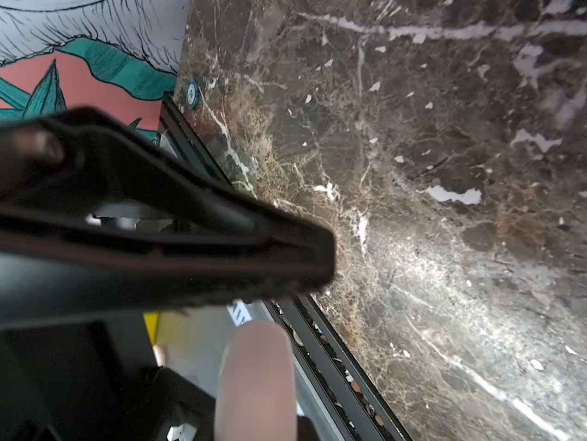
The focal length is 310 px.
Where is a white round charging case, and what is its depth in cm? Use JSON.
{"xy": [254, 400], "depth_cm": 7.3}
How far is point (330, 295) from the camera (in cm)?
27.7
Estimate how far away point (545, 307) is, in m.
0.159
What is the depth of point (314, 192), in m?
0.284
